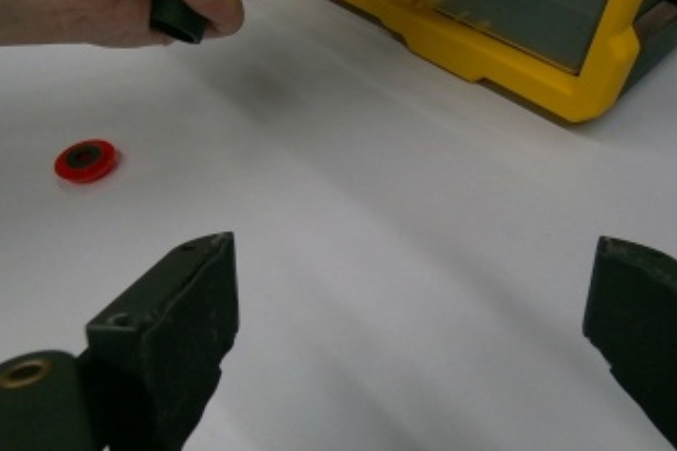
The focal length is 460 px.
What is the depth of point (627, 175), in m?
0.226
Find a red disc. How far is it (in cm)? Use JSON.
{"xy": [85, 163], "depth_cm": 23.3}
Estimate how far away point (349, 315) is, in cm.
18.3
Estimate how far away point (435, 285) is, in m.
0.191
